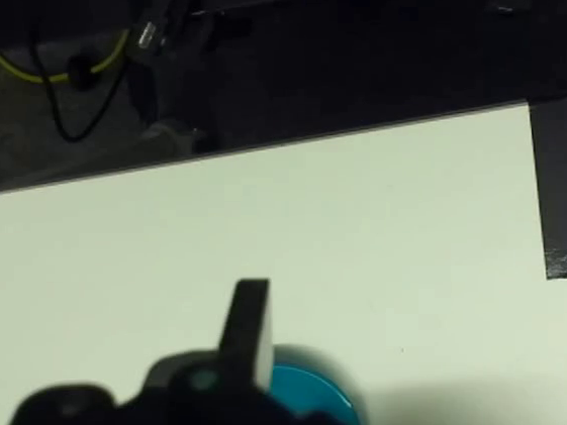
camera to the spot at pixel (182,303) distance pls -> 0.493 m
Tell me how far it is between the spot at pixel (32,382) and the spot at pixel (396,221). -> 0.283 m
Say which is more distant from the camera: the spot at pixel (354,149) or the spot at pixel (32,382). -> the spot at pixel (32,382)
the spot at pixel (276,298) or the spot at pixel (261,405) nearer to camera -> the spot at pixel (261,405)
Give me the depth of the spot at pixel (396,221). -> 0.448 m
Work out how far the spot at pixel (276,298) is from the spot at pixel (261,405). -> 0.371 m
